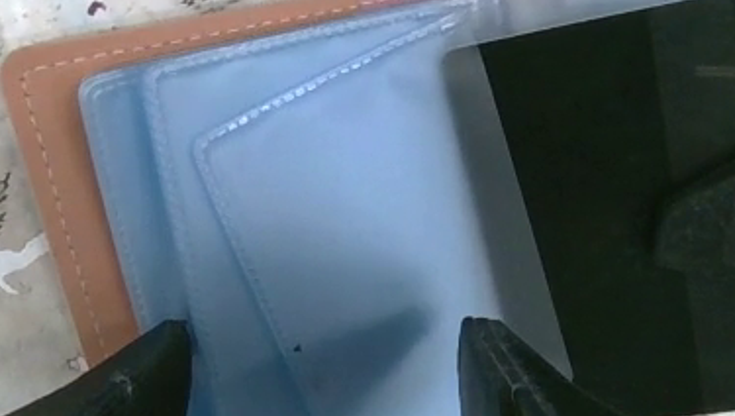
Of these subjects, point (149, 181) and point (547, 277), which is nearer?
point (149, 181)

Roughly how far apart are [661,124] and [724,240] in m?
0.023

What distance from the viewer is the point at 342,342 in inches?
6.26

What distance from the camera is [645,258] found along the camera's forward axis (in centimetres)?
15.8

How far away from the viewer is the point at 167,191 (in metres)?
0.141

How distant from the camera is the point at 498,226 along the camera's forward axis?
161 millimetres

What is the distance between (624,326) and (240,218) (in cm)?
7.7

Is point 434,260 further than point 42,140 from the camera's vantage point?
Yes

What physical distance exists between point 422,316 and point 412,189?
26mm

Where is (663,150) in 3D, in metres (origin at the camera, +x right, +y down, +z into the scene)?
(0.052, -0.010, 0.149)

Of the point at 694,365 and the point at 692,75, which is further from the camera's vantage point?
the point at 694,365

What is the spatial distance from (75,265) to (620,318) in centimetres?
10.1

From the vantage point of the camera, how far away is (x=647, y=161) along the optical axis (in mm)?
151

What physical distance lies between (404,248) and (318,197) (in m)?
0.020

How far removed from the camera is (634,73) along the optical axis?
0.144m

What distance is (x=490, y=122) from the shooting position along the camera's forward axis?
15.3cm

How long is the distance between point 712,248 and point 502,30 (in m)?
0.053

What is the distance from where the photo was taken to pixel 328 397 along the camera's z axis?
161 mm

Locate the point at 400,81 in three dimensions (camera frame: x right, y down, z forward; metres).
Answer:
(0.006, -0.022, 0.150)

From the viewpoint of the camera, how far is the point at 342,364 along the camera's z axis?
0.160 m

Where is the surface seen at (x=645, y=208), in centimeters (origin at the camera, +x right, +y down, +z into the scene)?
(5.1, 0.0, 15.5)
